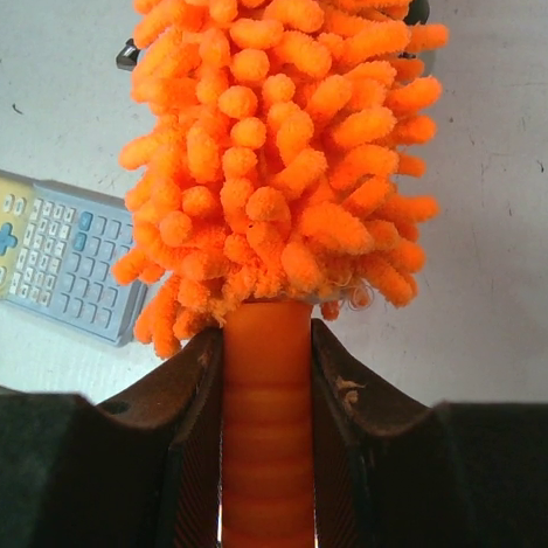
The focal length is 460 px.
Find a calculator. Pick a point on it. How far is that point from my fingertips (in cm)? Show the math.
Where the fingertips would meet: pixel (270, 326), depth ≈ 14.9 cm
Calculator: pixel (36, 243), depth ≈ 29.0 cm
Forward = object depth - fingertip depth = 29.0 - 14.9 = 14.1 cm
Right of the fingertips ≈ -14.9 cm
Down from the fingertips ≈ -3.6 cm
Straight-line distance = √(forward² + right² + down²) = √(14.1² + (-14.9)² + (-3.6)²) = 20.8 cm
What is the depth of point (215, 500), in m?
0.102
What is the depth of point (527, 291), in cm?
22.7
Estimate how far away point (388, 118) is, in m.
0.106
